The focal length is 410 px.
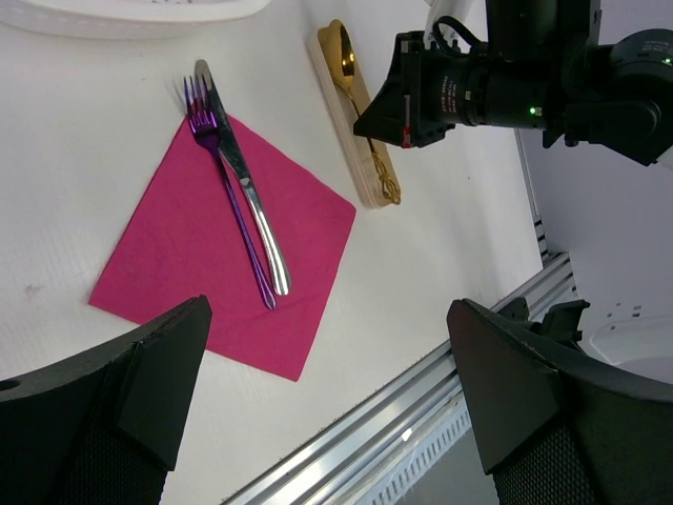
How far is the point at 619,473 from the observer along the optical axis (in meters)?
0.064

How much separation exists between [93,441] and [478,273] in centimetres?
59.9

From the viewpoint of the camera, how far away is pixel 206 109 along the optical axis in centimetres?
35.7

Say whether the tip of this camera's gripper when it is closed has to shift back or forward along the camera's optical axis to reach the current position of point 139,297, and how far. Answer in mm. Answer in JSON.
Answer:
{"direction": "forward", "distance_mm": 169}

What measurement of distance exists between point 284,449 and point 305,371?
0.245 feet

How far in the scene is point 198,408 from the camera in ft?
1.125

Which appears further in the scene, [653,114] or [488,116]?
[488,116]

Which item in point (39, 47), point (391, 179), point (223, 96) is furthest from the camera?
point (391, 179)

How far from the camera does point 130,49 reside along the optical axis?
32.8 centimetres

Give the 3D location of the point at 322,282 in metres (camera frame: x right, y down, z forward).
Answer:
(-0.016, 0.029, 0.431)

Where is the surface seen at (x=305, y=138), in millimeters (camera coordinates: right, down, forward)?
(-33, -121, 430)

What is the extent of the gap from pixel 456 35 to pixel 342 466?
44.2 centimetres

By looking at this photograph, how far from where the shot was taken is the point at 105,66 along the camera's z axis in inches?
12.43

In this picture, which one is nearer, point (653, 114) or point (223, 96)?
point (653, 114)

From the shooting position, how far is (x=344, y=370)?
1.457ft

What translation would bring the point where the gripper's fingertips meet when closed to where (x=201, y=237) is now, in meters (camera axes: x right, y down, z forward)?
(-0.113, -0.033, 0.204)

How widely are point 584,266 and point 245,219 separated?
71.1 cm

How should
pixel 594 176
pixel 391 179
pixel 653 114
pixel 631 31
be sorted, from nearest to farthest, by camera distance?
pixel 653 114 → pixel 391 179 → pixel 631 31 → pixel 594 176

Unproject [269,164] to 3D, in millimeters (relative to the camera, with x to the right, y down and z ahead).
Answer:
(-66, -87, 400)

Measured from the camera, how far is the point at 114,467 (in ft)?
0.276

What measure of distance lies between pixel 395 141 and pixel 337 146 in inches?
2.96

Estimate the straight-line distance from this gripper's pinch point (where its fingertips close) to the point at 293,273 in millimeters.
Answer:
264

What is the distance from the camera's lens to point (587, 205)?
764 mm

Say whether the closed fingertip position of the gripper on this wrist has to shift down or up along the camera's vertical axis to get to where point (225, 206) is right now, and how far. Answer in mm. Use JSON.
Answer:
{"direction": "up", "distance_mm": 61}

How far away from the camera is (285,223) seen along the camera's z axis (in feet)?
1.337

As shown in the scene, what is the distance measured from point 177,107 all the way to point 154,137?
0.113 ft
